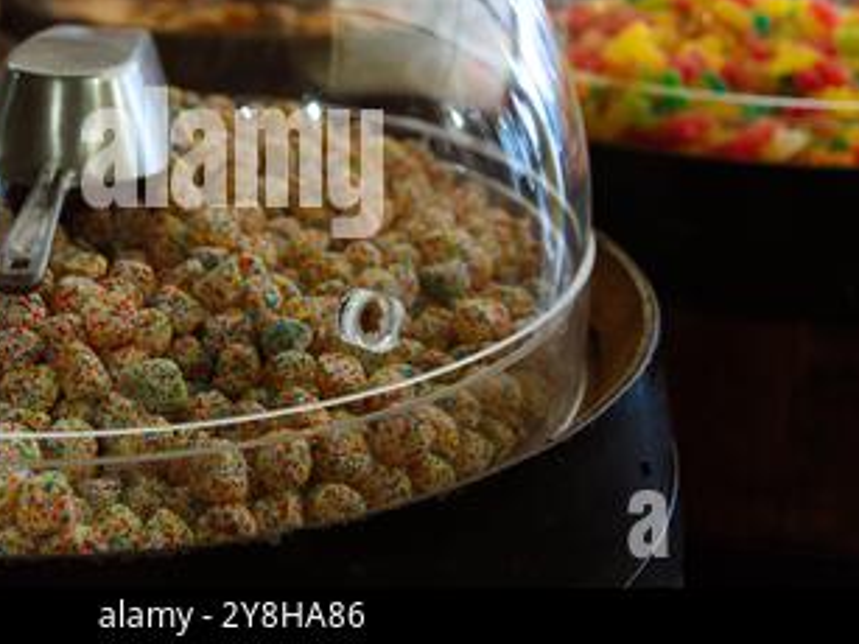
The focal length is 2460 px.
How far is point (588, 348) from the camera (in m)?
1.289
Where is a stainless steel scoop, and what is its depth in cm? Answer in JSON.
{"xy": [71, 130], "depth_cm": 123.4}
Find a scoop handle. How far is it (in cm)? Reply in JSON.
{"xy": [34, 231], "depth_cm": 121.2}
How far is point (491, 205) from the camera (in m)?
1.318
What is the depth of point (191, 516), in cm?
113.8
